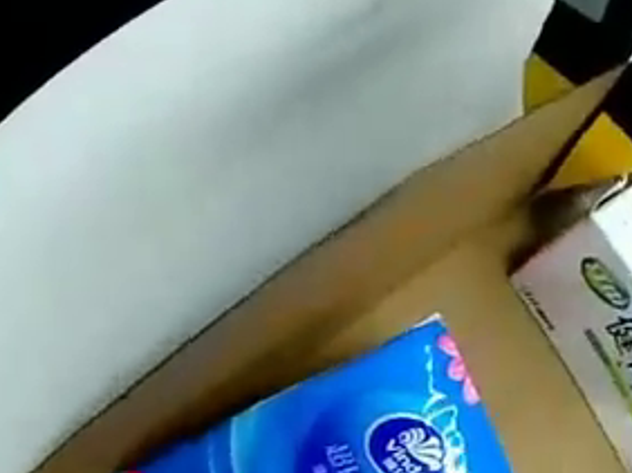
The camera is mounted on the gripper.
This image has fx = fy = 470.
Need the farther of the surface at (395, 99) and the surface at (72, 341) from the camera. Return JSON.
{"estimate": "surface at (395, 99)"}

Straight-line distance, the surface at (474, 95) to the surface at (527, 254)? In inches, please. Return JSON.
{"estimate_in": 3.4}

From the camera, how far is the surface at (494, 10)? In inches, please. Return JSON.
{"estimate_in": 9.8}

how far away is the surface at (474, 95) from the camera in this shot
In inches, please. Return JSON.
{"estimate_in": 8.6}

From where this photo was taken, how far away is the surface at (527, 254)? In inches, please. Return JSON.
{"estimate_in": 7.2}

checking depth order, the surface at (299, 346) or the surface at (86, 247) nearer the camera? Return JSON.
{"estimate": "surface at (299, 346)"}

